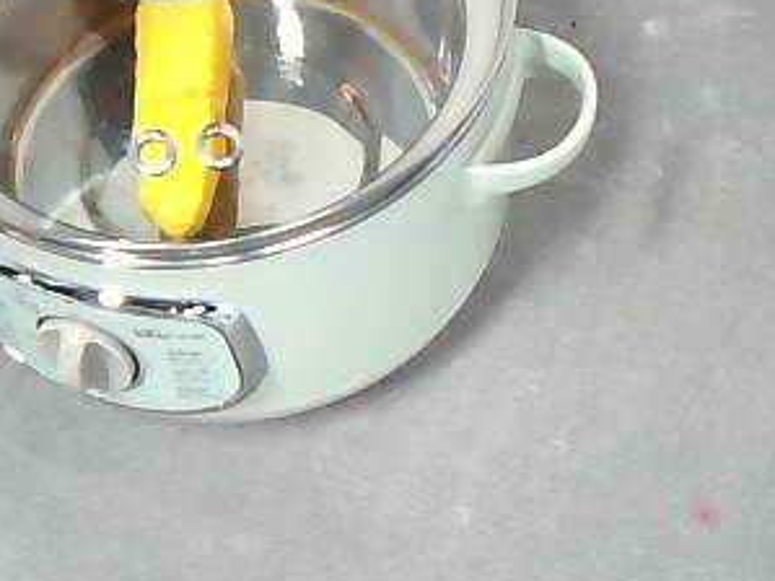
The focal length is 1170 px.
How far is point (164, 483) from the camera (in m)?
0.503
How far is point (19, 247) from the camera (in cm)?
39.8
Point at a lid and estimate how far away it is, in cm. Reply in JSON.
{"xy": [374, 14], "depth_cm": 49.0}
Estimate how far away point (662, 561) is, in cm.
47.3
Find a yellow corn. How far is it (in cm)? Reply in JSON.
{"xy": [185, 35], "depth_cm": 46.5}
